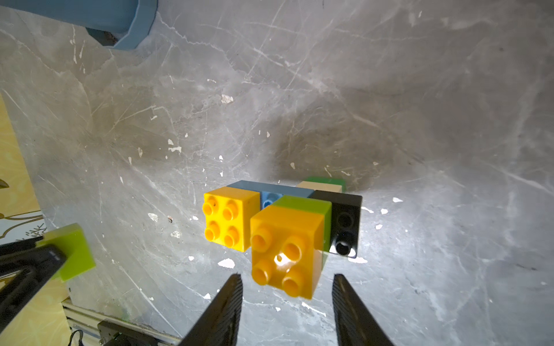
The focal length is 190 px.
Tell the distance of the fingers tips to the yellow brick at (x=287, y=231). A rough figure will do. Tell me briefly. approx 3 cm
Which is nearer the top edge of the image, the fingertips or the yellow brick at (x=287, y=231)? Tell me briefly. The yellow brick at (x=287, y=231) is closer to the top edge than the fingertips.
